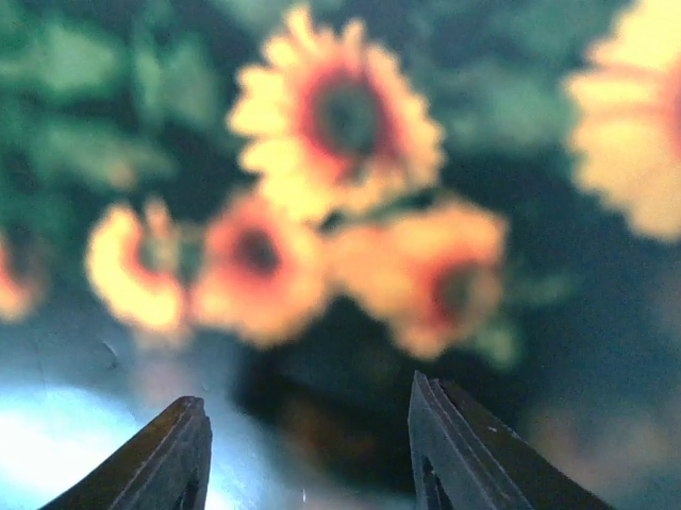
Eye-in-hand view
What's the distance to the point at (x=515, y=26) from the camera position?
The point at (x=515, y=26) sits about 0.093m away.

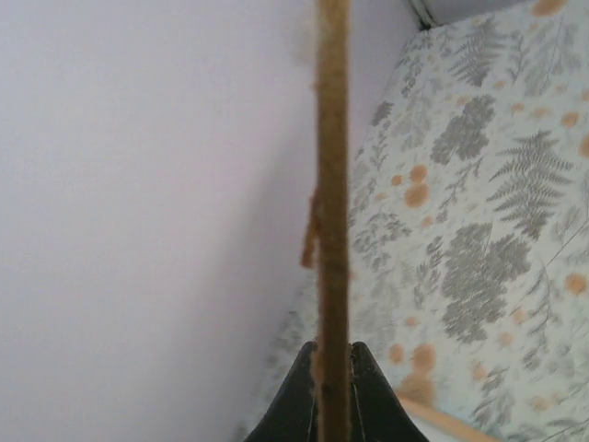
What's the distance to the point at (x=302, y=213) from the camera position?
The point at (x=302, y=213) sits about 0.667m away.

